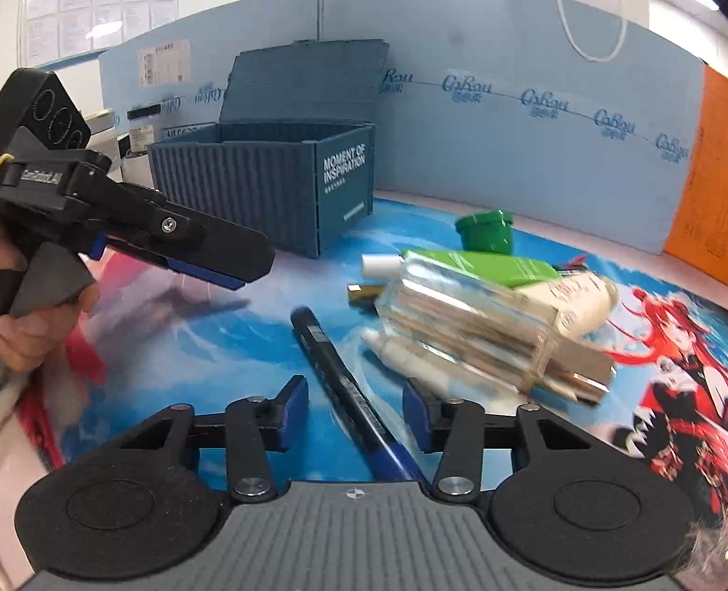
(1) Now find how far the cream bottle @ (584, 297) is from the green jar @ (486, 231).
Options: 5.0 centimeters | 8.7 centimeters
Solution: 8.7 centimeters
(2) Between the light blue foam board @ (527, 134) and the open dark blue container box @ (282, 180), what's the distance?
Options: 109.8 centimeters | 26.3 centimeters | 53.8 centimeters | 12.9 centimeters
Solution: 26.3 centimeters
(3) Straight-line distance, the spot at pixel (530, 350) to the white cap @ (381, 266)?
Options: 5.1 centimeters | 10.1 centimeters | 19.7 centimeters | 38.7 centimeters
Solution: 10.1 centimeters
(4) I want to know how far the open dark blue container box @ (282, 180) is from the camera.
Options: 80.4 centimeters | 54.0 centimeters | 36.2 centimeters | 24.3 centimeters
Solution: 24.3 centimeters
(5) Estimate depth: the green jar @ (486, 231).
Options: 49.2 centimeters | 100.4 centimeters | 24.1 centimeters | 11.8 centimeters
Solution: 24.1 centimeters
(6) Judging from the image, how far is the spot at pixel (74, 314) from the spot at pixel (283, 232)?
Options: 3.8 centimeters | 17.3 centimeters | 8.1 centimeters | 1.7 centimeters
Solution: 17.3 centimeters
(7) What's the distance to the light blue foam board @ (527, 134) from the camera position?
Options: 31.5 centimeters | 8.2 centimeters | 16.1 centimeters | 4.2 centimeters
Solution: 31.5 centimeters
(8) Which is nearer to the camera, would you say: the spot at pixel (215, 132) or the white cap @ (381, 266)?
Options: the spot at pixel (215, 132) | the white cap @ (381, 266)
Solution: the white cap @ (381, 266)
